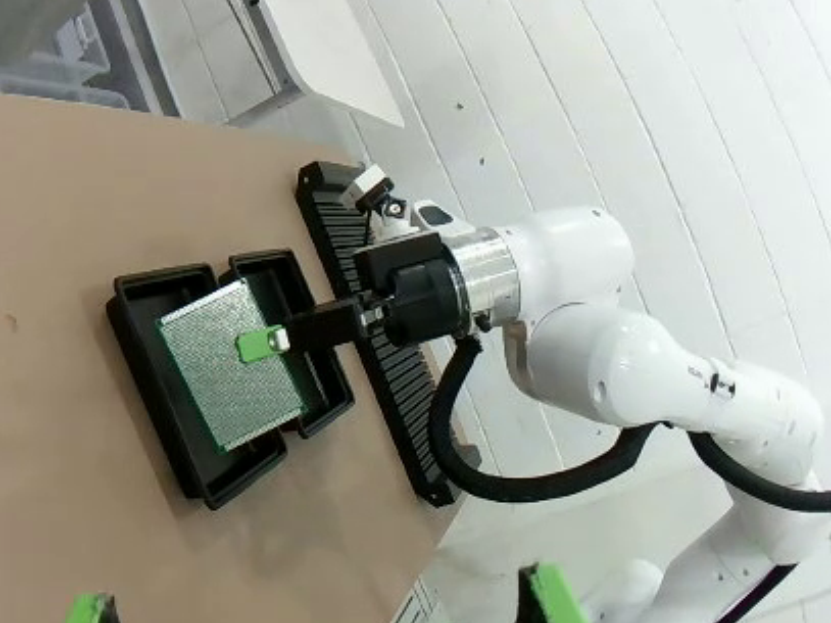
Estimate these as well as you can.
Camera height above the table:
0.370 metres
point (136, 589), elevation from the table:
0.000 metres
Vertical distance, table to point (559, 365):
0.283 metres
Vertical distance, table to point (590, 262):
0.330 metres
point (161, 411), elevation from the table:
0.016 metres
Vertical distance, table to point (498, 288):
0.256 metres
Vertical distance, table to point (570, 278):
0.310 metres
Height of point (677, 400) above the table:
0.361 metres
